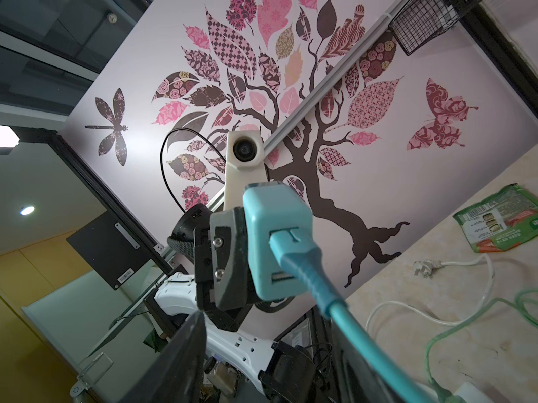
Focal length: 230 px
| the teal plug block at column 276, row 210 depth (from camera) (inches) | 3 |
